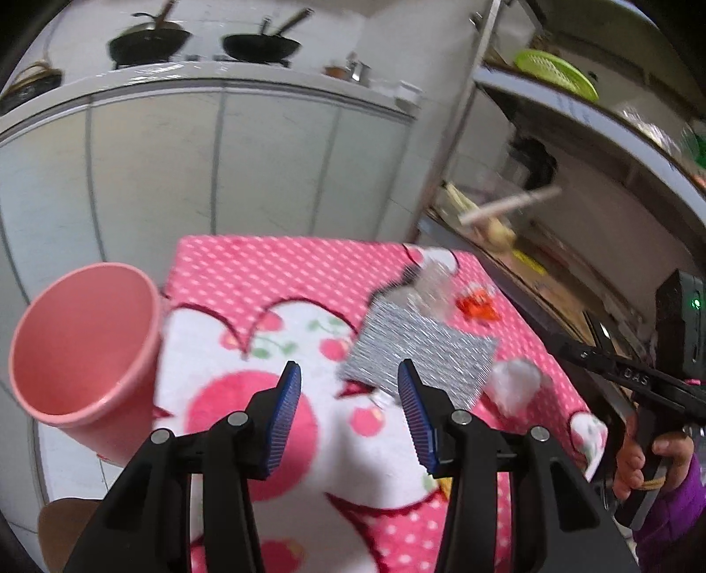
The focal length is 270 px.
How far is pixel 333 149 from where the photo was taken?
858mm

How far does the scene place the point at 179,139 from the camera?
0.53m

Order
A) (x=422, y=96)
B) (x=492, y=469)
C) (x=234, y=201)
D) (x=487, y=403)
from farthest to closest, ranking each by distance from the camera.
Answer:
(x=422, y=96) → (x=234, y=201) → (x=487, y=403) → (x=492, y=469)

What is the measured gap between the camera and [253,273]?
1.028 feet

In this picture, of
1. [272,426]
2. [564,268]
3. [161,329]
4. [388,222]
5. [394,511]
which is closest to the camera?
[272,426]

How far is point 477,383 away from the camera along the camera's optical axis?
227 millimetres

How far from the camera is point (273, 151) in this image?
0.74 metres

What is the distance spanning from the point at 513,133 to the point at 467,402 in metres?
0.84

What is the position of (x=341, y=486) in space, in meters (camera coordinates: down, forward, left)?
(0.136, 0.163, 0.007)

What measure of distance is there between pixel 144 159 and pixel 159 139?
0.07 meters

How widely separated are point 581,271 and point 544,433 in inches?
34.10

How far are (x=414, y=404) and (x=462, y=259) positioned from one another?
1.486 feet

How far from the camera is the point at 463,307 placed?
1.218 ft

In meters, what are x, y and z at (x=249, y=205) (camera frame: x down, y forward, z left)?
(-0.310, 0.817, 0.335)

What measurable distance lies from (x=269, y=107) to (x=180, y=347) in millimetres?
741

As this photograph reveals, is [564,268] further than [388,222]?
No

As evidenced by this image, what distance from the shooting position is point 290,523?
0.13 metres

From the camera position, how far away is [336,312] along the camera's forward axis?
11.99 inches

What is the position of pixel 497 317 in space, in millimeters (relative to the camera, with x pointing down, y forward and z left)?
(26, 347, -207)

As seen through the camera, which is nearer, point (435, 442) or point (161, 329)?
point (435, 442)

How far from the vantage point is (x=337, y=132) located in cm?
81.9

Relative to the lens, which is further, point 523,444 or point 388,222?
point 388,222

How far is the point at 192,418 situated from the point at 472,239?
55.5 centimetres
